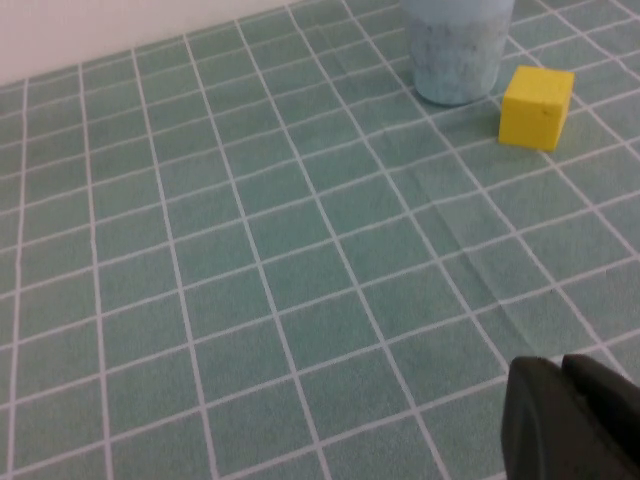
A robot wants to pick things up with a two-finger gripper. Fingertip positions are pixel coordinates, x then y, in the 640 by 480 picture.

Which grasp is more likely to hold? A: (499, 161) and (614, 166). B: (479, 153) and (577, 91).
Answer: B

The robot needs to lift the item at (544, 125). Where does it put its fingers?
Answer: [[476, 146], [583, 97]]

